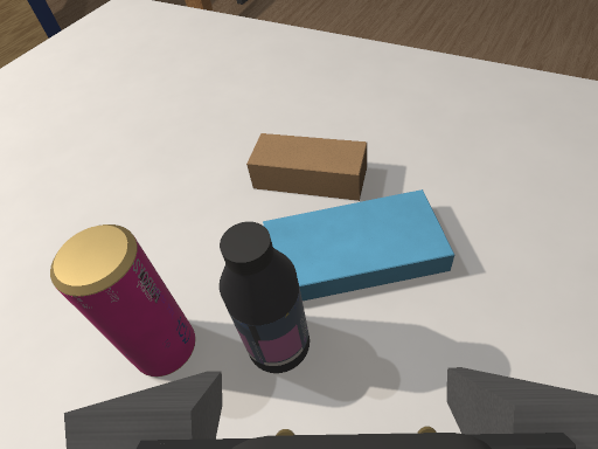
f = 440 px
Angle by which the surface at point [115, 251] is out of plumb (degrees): 90 degrees
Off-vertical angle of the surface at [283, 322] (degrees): 0 degrees
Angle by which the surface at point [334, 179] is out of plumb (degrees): 0 degrees
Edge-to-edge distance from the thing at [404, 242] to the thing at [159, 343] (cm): 7.3 cm
